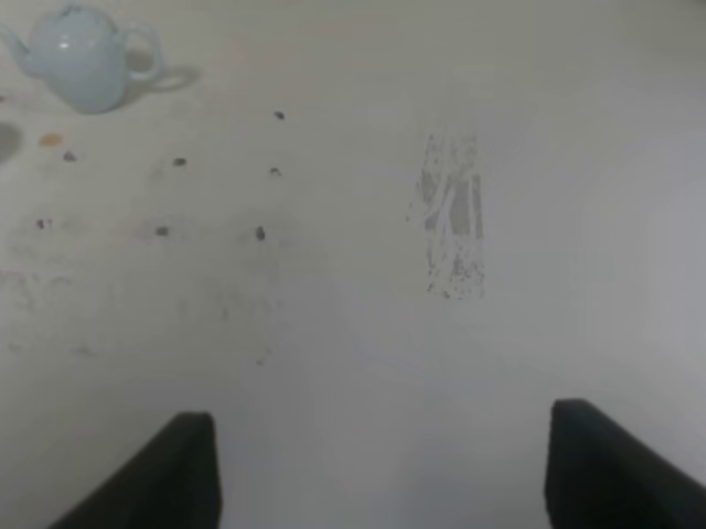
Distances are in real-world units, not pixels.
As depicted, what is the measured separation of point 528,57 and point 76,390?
0.458 meters

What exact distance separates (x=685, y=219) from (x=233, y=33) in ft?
1.356

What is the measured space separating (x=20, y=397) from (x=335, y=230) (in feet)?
0.735

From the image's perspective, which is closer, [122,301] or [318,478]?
[318,478]

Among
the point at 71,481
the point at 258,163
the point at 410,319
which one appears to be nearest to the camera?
the point at 71,481

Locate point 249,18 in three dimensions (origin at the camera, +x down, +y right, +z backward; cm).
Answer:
(-23.2, -9.9, -63.2)

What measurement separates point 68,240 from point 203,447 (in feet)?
1.311

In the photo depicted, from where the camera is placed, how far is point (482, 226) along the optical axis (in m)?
0.482

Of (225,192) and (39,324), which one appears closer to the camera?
(39,324)

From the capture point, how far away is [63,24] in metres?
0.495

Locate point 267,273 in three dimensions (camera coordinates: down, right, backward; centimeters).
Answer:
(0.5, -6.0, -45.4)

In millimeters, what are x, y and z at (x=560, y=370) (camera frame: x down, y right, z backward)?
(64, 125, -413)

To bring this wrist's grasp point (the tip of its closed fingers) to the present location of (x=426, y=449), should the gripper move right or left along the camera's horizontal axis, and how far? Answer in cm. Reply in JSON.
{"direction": "right", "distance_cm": 3.8}

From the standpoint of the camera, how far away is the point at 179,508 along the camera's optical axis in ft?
0.318

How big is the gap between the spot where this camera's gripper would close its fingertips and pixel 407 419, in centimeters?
28.3

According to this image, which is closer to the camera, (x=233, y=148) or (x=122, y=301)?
(x=122, y=301)

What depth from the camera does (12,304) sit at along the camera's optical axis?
17.17 inches

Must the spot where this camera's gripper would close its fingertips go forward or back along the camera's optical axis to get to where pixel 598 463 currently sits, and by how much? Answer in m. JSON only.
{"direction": "back", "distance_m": 0.023}

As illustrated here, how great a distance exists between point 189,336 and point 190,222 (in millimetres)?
95

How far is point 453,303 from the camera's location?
17.37 inches

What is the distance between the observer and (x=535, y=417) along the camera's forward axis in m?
0.396

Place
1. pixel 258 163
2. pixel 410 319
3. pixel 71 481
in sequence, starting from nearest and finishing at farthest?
pixel 71 481 < pixel 410 319 < pixel 258 163

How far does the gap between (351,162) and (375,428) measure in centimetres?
21.7

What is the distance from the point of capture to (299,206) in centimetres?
49.1

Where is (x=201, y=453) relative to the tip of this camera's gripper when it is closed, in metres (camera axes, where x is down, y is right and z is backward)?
(0.000, -0.027, 0.013)

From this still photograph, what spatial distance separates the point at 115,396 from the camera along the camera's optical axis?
1.314ft

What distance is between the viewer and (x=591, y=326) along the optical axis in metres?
0.432
